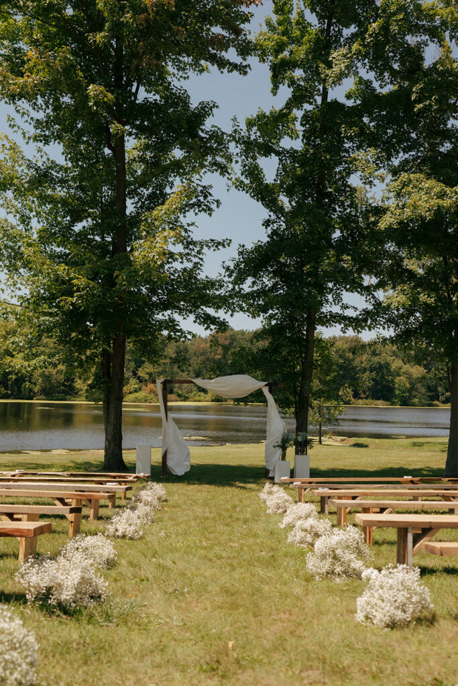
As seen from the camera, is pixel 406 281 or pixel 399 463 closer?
pixel 406 281

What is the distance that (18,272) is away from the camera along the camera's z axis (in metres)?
16.9

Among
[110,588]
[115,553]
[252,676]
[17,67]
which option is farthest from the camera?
[17,67]

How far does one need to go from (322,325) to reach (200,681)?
582 inches

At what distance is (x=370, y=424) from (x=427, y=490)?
157 feet

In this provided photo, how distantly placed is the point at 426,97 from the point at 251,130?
597cm

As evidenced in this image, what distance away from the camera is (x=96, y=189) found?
16156mm

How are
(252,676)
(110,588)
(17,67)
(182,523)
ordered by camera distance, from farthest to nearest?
(17,67), (182,523), (110,588), (252,676)

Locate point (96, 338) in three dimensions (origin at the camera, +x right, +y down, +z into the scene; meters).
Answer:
(-4.06, -0.13, 15.40)

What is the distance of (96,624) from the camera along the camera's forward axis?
4293 millimetres

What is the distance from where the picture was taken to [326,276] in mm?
15711

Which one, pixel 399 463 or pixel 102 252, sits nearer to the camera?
pixel 102 252

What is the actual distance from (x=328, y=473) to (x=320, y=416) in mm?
12814

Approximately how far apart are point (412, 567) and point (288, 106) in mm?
16476

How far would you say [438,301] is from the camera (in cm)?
1553

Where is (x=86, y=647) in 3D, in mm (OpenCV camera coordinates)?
(-1097, 2340, 3867)

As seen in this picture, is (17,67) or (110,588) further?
(17,67)

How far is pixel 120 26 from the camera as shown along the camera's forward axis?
1407 cm

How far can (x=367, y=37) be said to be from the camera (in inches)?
626

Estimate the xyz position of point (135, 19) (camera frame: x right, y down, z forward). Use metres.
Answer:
(-2.55, -8.86, 13.76)

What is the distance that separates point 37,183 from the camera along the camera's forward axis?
1609 cm

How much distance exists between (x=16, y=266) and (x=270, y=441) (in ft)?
33.3

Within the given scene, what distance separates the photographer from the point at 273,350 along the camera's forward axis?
1747 cm
